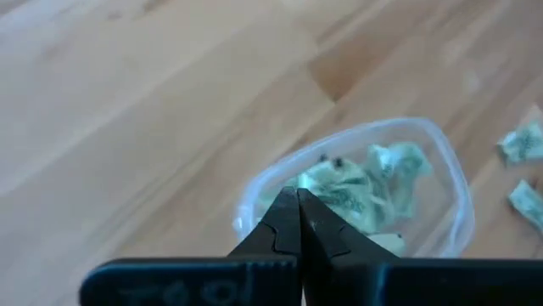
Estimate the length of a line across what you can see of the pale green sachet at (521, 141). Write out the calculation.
True size ≈ 3.0 cm
Endpoints: (516, 129), (528, 159)
Size in the image = sqrt((528 - 516)^2 + (159 - 129)^2) = 32 px
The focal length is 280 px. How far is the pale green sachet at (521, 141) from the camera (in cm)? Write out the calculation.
Distance = focal length * true size / size in the image = 280 * 3.0 / 32 = 26.2 cm
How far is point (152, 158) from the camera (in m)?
0.18
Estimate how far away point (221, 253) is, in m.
0.18
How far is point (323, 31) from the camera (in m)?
0.22
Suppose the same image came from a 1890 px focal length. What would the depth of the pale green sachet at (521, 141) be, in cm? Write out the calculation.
Distance = focal length * true size / size in the image = 1890 * 3.0 / 32 = 177.2 cm
